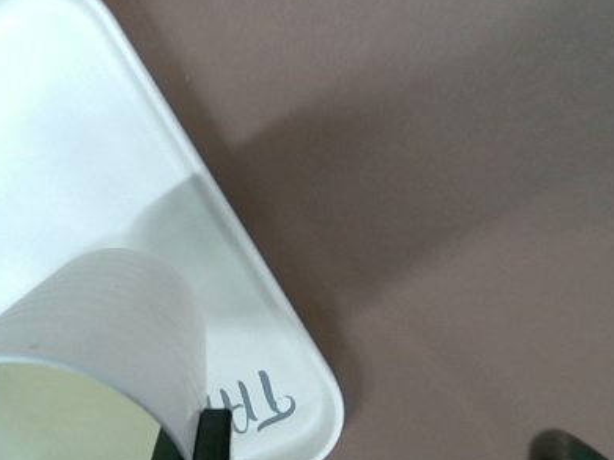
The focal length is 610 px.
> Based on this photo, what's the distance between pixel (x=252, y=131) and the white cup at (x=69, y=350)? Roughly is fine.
approximately 12 cm
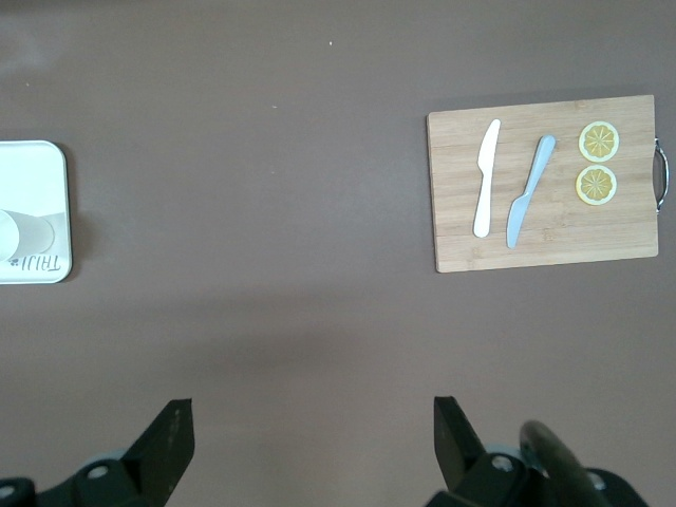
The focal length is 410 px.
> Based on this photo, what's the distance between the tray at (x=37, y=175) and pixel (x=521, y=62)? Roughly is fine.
approximately 76 cm
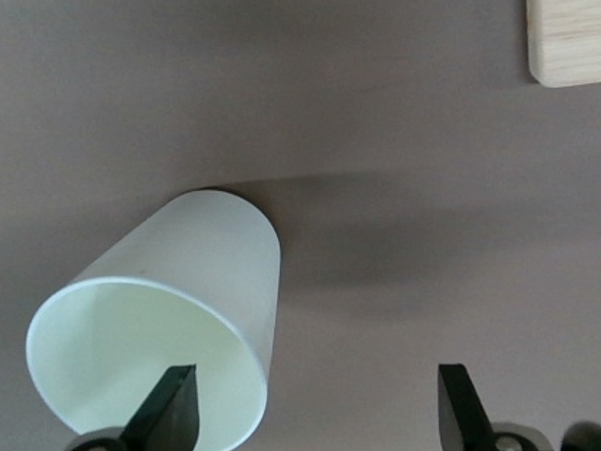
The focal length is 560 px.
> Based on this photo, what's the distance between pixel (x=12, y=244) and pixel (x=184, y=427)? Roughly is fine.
approximately 16 cm
